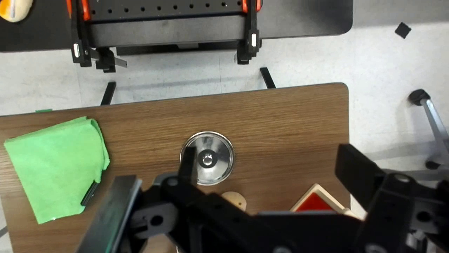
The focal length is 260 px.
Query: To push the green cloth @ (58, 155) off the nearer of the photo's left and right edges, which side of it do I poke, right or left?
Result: Right.
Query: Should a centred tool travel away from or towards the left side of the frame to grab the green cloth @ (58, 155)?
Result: Towards.
